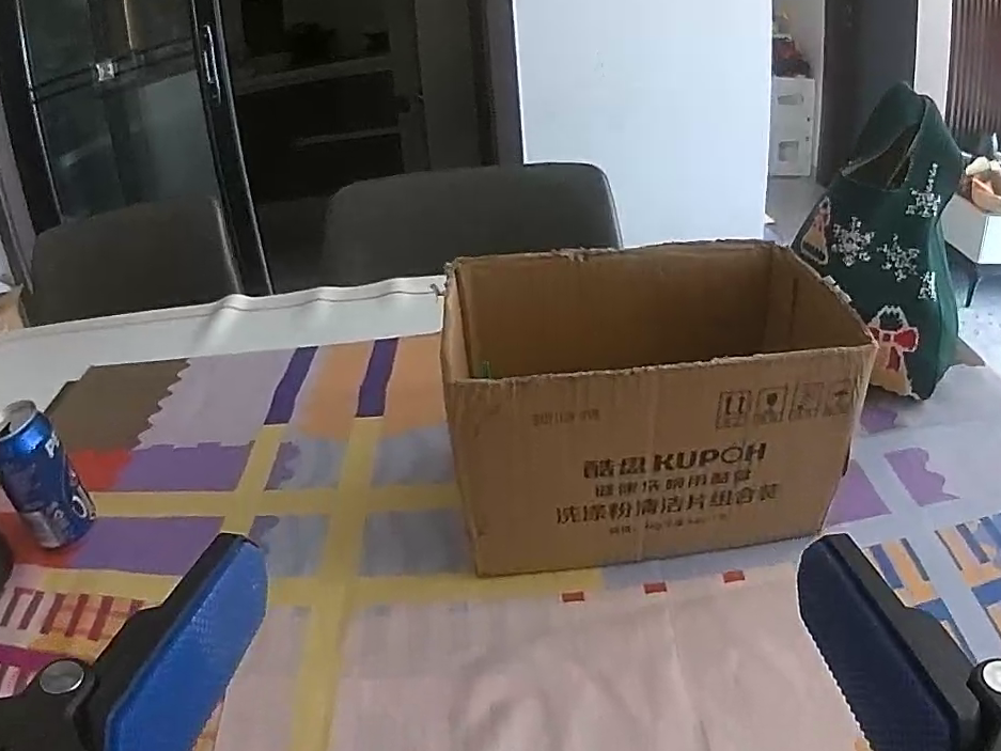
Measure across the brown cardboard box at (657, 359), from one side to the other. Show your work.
True size ≈ 20.5 cm
Edge pixels: (650, 247), (671, 554)
Apparent size = √((671 − 650)² + (554 − 247)²) = 308 px
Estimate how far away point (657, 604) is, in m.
0.370
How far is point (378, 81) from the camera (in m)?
3.159
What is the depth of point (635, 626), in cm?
35.7
